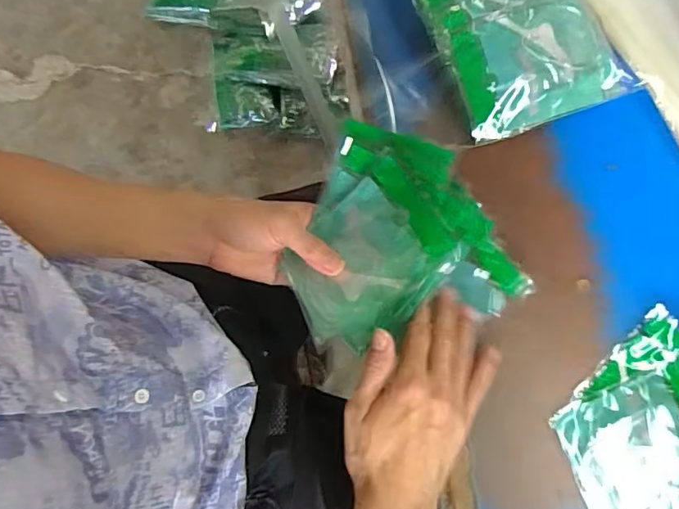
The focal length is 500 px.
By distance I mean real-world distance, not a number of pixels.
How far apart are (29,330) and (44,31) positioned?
4.558 ft

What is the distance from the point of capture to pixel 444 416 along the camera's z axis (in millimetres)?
366

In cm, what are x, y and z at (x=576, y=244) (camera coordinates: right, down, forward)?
(22.2, -1.0, 45.4)

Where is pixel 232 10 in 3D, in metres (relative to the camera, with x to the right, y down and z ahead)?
(-0.254, -0.589, 1.208)

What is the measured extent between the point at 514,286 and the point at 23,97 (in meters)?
1.375

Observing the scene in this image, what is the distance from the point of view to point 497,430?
405 mm

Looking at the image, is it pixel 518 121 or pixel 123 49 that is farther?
pixel 123 49

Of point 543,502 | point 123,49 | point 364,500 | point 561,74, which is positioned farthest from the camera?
point 123,49

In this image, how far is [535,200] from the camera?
460mm

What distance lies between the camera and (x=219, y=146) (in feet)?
4.227

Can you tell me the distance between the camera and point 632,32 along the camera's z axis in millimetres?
462

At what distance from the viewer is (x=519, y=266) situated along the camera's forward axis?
0.432 metres

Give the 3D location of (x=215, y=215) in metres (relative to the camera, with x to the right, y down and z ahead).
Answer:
(-0.101, -0.033, 0.425)

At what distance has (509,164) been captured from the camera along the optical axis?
46.0 cm

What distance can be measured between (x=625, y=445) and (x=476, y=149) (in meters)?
0.283

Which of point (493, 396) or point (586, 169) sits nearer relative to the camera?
point (493, 396)

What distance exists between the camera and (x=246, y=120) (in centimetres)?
125.9

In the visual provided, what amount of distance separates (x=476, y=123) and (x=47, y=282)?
364mm

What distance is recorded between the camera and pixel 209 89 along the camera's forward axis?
4.271ft

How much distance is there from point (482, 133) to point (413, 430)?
267 mm

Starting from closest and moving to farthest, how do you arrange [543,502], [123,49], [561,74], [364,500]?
[364,500], [543,502], [561,74], [123,49]

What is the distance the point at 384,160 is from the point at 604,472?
310 mm

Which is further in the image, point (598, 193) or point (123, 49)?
point (123, 49)
